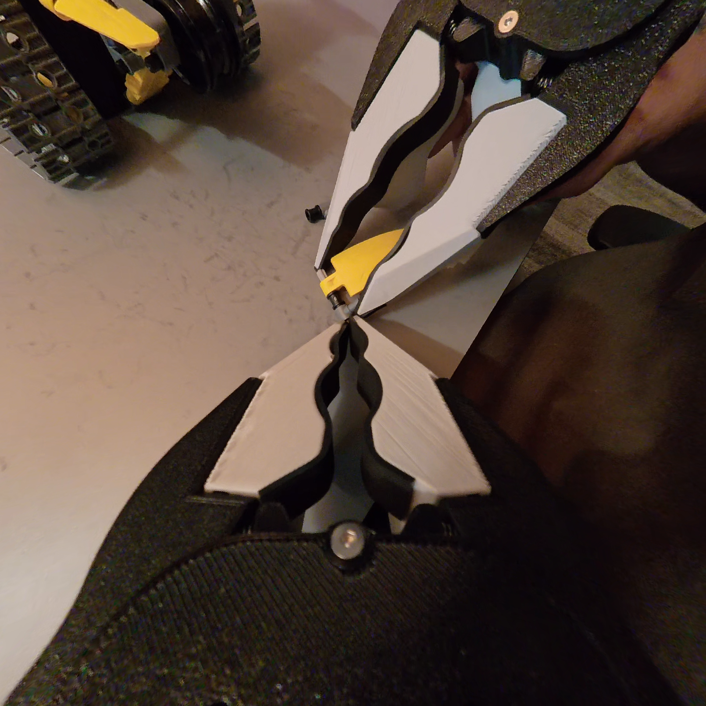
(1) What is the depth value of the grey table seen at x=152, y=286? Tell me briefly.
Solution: The depth is 15.3 centimetres.
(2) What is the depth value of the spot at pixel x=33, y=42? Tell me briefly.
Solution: The depth is 12.3 centimetres.
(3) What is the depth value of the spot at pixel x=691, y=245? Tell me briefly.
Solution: The depth is 16.2 centimetres.
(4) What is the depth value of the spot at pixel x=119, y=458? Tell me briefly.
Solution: The depth is 12.8 centimetres.
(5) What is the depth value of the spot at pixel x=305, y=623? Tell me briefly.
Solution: The depth is 4.3 centimetres.
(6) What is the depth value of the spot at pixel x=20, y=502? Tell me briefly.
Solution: The depth is 11.9 centimetres.
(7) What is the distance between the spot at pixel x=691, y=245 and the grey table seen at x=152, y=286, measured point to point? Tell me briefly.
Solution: Roughly 29.0 centimetres in a straight line.
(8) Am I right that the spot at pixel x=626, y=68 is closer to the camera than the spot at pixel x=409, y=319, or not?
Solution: Yes
